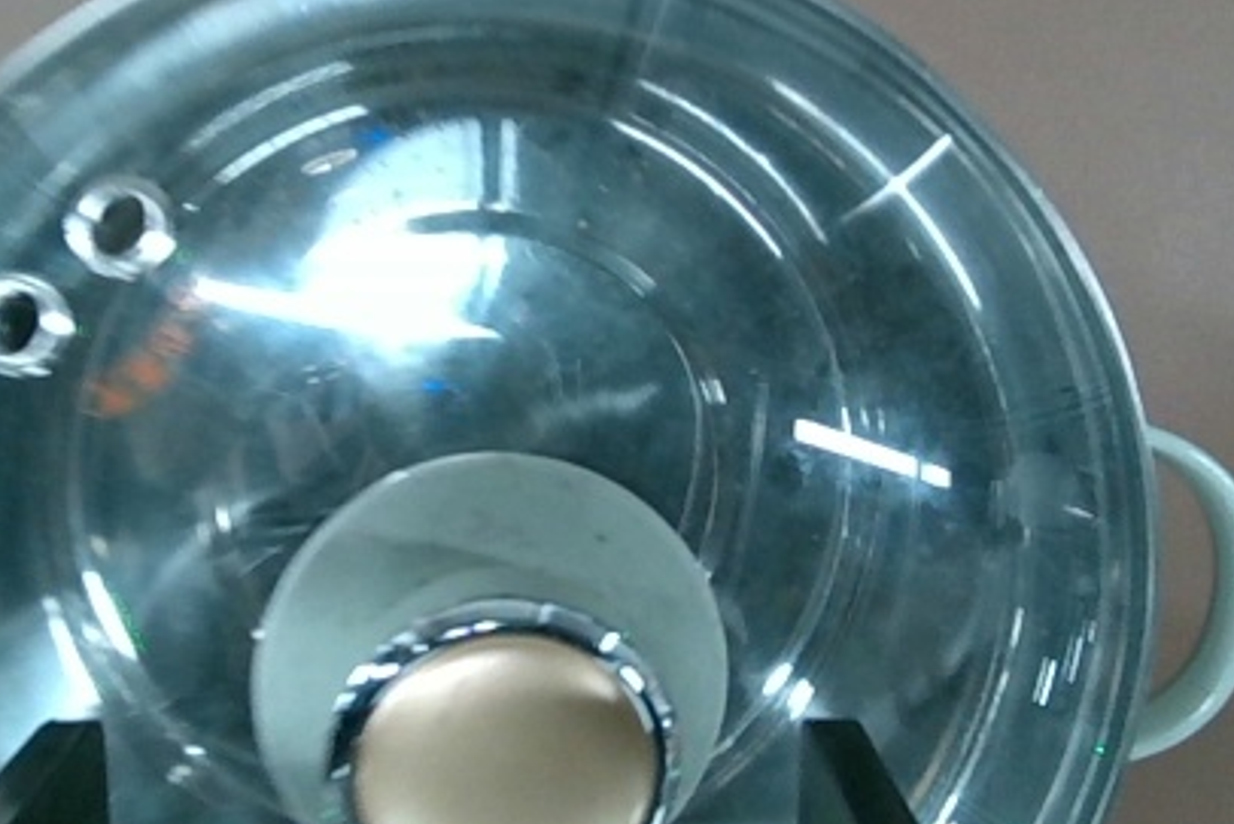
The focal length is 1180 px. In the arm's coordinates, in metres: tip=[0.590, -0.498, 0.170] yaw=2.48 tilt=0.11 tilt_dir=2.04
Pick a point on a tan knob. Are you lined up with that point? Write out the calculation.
Tan knob: at (496, 770)
Going straight down, the gripper lands at: (455, 744)
Gap right in the image ≈ 0.005 m
Gap up in the image ≈ 0.004 m
Image right, in the arm's axes = (cos(yaw), sin(yaw)) = (cos(2.48), sin(2.48)) = (-0.789, 0.614)
Image up, in the arm's axes = (-sin(yaw), cos(yaw)) = (-0.614, -0.789)
Move = gap right · image right + gap up · image up = 0.005 · (-0.789, 0.614) + 0.004 · (-0.614, -0.789) = (-0.006, 0.000) m
Target = tip + move = (0.590, -0.498) + (-0.006, 0.000) = (0.584, -0.498) m
Distance to move = √((-0.006)² + 0.000²) = 0.006 m
Lined up (within 0.02 m)? 0.006 < 0.02, so yes
